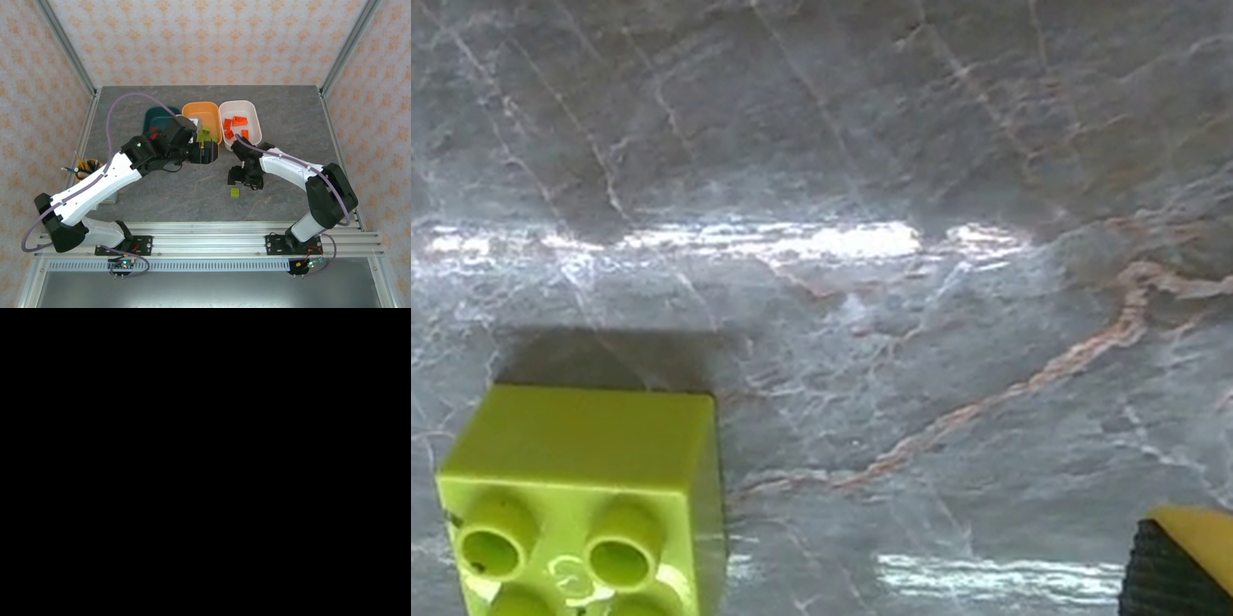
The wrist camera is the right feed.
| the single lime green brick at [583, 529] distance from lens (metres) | 0.116 |
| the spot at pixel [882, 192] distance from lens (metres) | 0.111 |
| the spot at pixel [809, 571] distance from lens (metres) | 0.143 |
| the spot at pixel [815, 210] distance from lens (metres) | 0.112 |
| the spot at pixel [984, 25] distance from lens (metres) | 0.100 |
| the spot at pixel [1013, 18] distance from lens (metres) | 0.099 |
